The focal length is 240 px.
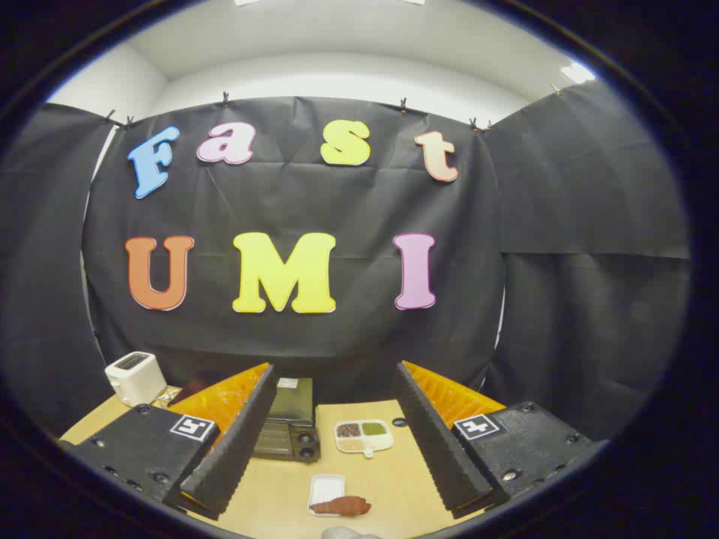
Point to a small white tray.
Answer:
[325,488]

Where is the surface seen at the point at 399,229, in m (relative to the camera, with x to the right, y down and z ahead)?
(0.147, -0.167, 0.862)

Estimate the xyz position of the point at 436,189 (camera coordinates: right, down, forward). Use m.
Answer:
(0.313, -0.364, 0.885)

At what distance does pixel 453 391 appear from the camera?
0.105 meters

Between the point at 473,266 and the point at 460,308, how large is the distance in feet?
0.662

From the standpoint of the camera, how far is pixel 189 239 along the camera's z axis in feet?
2.300

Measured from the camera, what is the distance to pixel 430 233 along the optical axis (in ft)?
2.844

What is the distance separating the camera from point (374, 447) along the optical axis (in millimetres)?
465

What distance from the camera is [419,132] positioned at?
870mm

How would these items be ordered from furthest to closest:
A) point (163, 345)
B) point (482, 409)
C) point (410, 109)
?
point (410, 109) → point (163, 345) → point (482, 409)

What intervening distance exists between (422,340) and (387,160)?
0.809 meters

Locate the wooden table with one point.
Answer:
[270, 498]

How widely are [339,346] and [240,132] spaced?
1.031 meters

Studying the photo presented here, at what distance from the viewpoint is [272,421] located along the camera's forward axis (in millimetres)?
375

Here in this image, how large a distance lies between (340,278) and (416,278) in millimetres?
275

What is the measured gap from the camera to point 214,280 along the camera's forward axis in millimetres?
725

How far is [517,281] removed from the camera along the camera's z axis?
0.841 meters

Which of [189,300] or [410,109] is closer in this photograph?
[189,300]

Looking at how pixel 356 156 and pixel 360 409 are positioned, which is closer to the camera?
pixel 360 409
